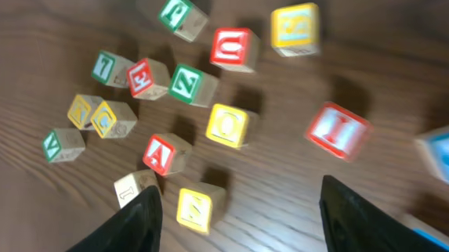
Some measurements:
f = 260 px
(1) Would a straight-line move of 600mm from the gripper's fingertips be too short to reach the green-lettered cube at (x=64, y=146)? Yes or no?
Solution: No
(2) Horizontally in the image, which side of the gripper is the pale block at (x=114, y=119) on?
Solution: Left
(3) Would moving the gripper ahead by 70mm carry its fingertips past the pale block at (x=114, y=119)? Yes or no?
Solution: No
